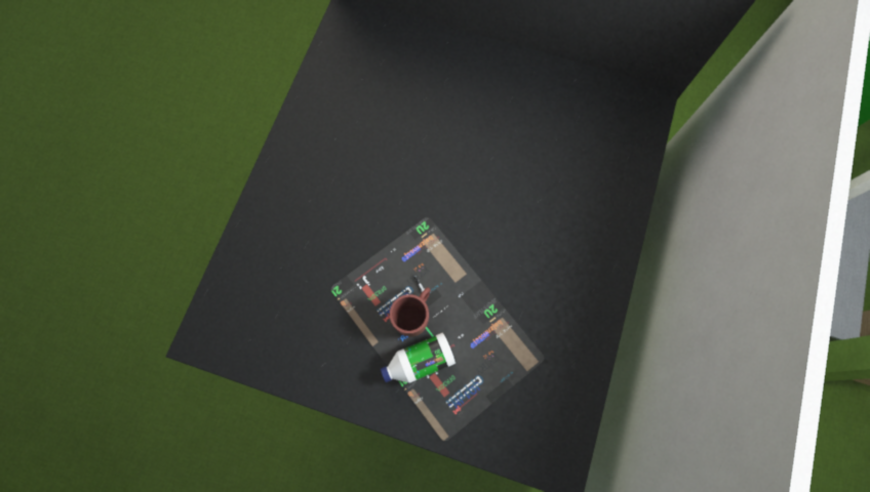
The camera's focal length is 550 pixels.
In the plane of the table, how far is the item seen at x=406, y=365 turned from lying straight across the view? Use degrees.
22

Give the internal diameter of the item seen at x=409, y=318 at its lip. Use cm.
6.8

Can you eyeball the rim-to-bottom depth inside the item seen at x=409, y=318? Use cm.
8.9

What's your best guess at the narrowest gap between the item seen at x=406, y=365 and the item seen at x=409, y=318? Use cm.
1.6

